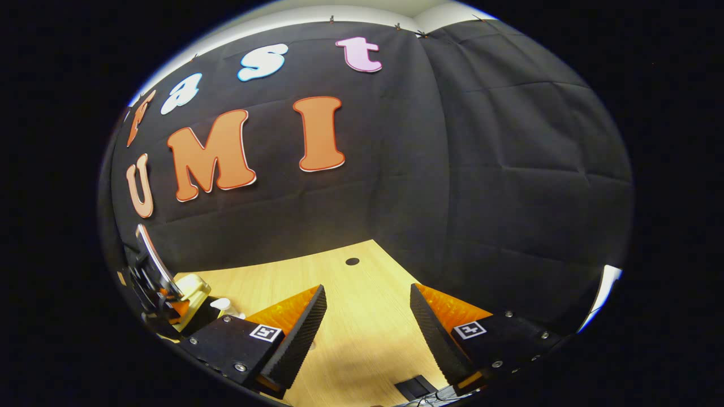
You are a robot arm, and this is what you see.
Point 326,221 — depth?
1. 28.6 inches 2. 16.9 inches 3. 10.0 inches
1
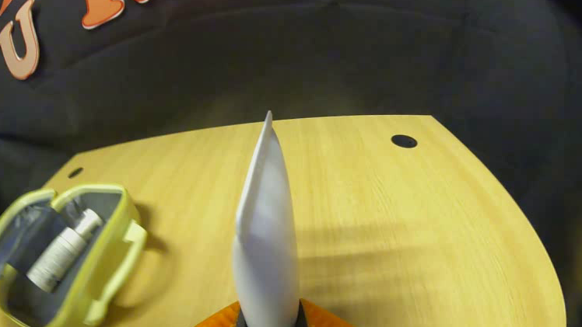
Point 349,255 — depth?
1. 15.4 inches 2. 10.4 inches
2
